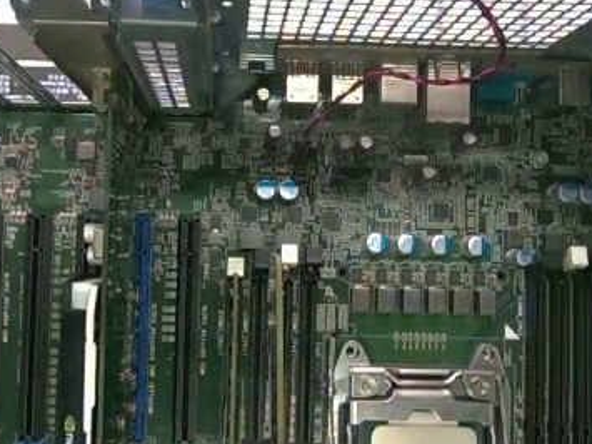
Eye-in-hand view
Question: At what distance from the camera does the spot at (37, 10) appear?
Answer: Around 16.1 centimetres.

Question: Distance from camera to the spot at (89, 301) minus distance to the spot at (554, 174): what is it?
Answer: My estimate is -9.0 centimetres.

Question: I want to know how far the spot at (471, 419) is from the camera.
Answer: The spot at (471, 419) sits about 27.1 centimetres away.

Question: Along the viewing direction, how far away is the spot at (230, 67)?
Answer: The spot at (230, 67) sits about 26.4 centimetres away.

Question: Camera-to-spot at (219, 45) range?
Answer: 24.1 centimetres, roughly.

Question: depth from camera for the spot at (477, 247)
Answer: It's 27.6 centimetres away.

